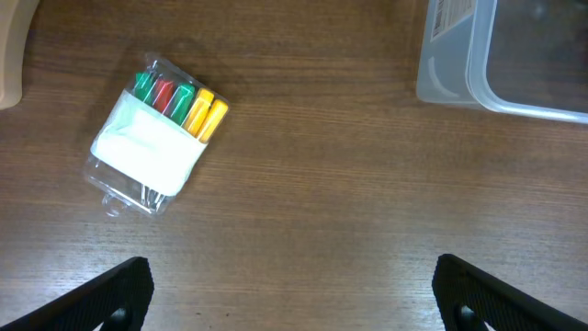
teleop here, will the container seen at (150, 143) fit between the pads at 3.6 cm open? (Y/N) N
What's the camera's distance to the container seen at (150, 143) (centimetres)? 21.6 cm or so.
